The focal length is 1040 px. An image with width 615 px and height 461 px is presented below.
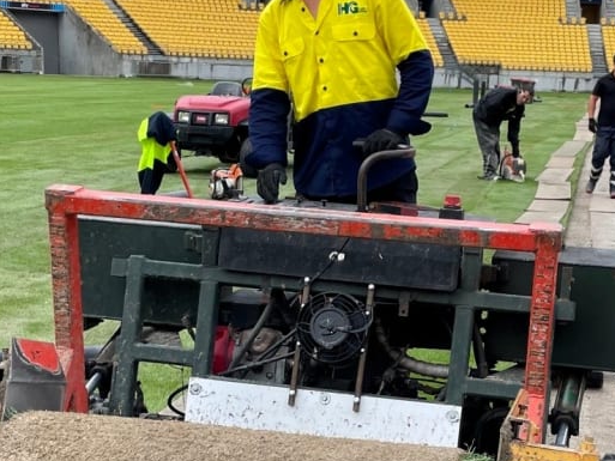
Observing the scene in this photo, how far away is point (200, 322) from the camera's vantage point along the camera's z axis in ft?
10.4

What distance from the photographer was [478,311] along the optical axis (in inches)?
125

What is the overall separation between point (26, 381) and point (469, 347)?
1.26 metres

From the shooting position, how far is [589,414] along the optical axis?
4822mm

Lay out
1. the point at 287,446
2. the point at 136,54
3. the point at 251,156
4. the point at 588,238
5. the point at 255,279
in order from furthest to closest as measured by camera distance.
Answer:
1. the point at 136,54
2. the point at 588,238
3. the point at 251,156
4. the point at 255,279
5. the point at 287,446

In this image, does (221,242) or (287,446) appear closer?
(287,446)

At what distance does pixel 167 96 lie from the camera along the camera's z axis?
27917 mm

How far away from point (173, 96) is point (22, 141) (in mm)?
12799

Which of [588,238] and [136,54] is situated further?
[136,54]

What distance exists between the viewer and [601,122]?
12186 millimetres

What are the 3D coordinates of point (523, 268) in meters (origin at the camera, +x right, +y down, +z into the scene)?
(0.66, 0.12, 3.16)

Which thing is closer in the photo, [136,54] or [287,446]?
[287,446]

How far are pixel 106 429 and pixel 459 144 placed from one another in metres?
16.1

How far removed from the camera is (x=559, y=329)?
10.4ft

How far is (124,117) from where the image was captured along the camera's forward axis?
807 inches

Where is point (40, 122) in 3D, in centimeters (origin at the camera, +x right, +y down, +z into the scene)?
(-467, -189, 1847)

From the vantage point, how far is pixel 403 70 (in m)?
3.76

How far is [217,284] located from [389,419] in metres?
0.66

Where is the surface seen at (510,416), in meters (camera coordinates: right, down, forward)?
(0.52, 0.48, 2.67)

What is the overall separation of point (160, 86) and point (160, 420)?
102 feet

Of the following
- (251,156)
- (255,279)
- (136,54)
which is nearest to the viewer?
(255,279)

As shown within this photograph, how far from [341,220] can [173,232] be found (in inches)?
25.6

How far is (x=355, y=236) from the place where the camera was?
2.96m
